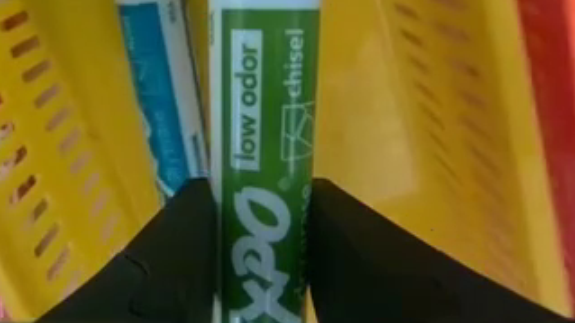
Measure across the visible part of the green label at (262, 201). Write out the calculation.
Physical size: about 1.3 cm
Edge pixels: (222, 201), (306, 202)
Apparent size = sqrt((306 - 222)^2 + (202 - 201)^2) = 84 px
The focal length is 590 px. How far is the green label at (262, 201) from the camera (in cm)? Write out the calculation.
Depth = focal length * physical size / apparent size = 590 * 1.3 / 84 = 9.1 cm
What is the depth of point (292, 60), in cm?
8.5
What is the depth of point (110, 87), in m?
0.167
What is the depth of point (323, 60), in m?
0.158
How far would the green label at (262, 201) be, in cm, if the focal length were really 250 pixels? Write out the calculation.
Depth = focal length * physical size / apparent size = 250 * 1.3 / 84 = 3.9 cm
